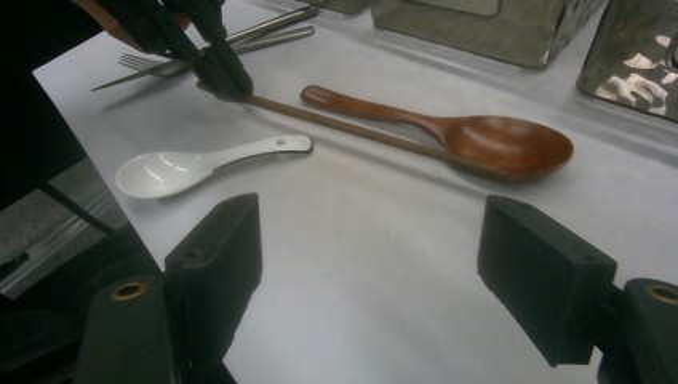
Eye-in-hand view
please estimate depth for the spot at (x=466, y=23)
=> About 237 millimetres.
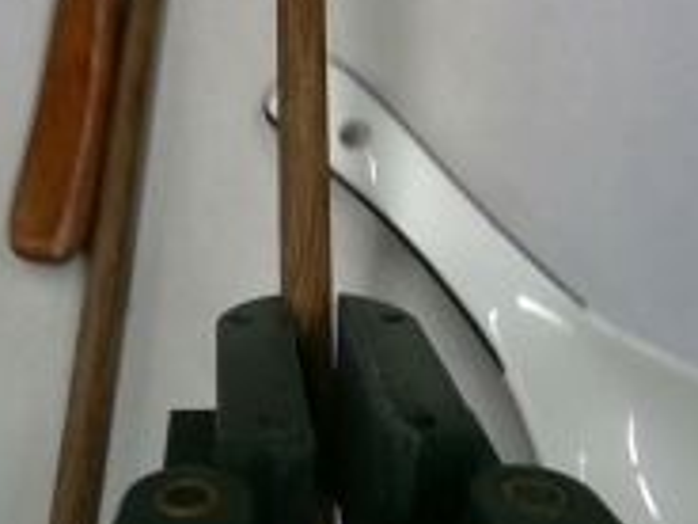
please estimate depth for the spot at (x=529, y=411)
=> About 147 millimetres.
